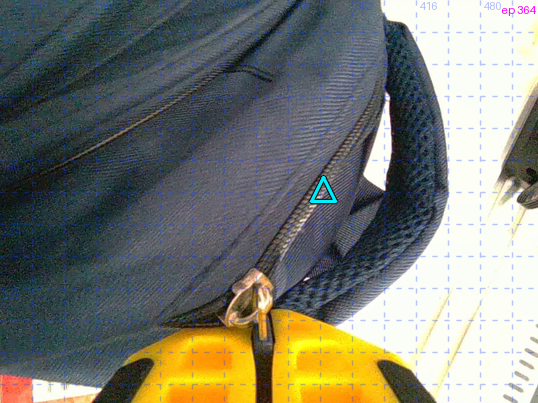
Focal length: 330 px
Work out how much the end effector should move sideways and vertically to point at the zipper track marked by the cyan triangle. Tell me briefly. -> About 15 millimeters to the right and 36 millimeters up.
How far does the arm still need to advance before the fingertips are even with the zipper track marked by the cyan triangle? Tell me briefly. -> Close to 14 millimeters.
